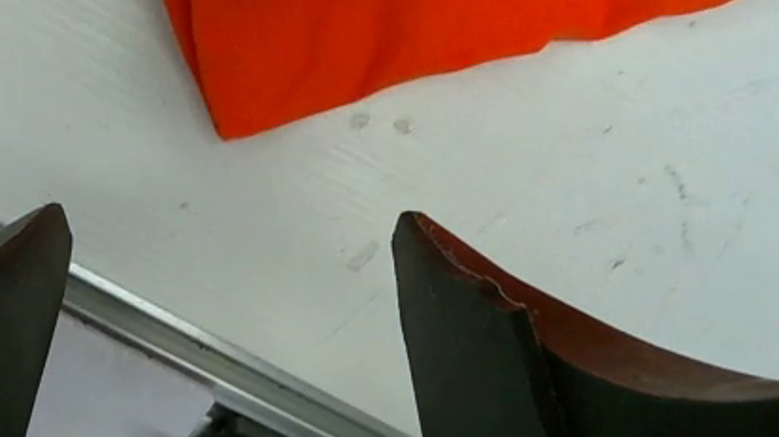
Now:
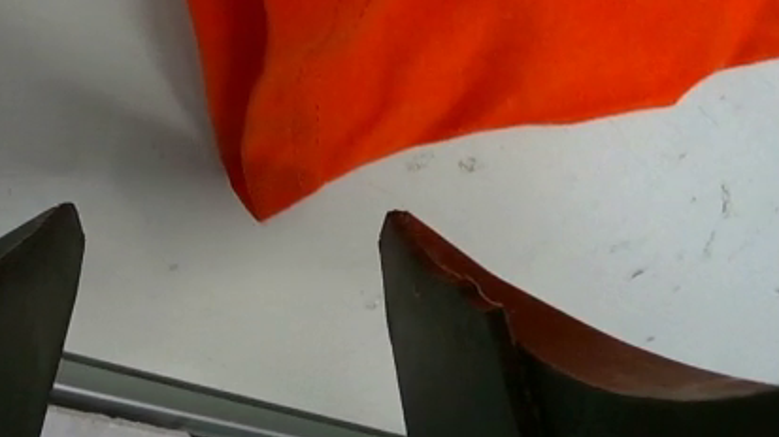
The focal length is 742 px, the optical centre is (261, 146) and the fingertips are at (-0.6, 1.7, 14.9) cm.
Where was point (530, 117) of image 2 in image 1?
[425, 69]
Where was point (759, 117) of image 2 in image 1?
[669, 93]
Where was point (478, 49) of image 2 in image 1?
[372, 14]
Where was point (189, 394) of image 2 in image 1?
[214, 357]
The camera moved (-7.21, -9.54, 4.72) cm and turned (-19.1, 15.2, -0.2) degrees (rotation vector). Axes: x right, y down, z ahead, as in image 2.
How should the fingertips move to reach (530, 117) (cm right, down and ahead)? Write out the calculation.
In image 1: (425, 69)
Lens distortion: small
Without the rotation = (425, 69) rotated by (19.1, -15.2, 0.2) degrees = (230, -196)
Parallax in y = -196 - 117 = -313 px
Pixels from centre = -196 - 146 = -342 px
Depth = (focal length * move down - pixels from centre * move ahead) / parallax = (742 * (-9.54) - (-342) * 4.72) / (-313) = (-7078.68 - (-1614.24)) / (-313) = -5464.44 / (-313) = 17.5 cm
Right of the camera = (x - centre x) * depth / focal length = (530 - 261) * 17.5 / 742 = 6.3 cm
Down from the camera = (y - centre y) * depth / focal length = (117 - 146) * 17.5 / 742 = -0.7 cm
From the fingertips = (right, down, depth) - fingertips = (6.3, -0.7, 17.5) - (-0.6, 1.7, 14.9) = (6.9, -2.4, 2.6) cm
Between the fingers? no
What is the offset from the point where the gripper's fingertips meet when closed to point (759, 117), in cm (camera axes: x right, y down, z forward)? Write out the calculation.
In image 1: (669, 93)
Lens distortion: small
Without the rotation = (669, 93) rotated by (19.1, -15.2, 0.2) degrees = (461, -152)
Parallax in x = 461 - 759 = -298 px
Pixels from centre = 461 - 261 = 200 px
Depth = (focal length * move right - pixels from centre * move ahead) / parallax = (742 * (-7.21) - 200 * 4.72) / (-298) = (-5349.82 - 944) / (-298) = -6293.82 / (-298) = 21.1 cm
Right of the camera ~ 14.4 cm
Down from the camera ~ -0.8 cm
From the fingertips = (right, down, depth) - fingertips = (14.4, -0.8, 21.1) - (-0.6, 1.7, 14.9) = (15.0, -2.5, 6.2) cm
Between the fingers? no
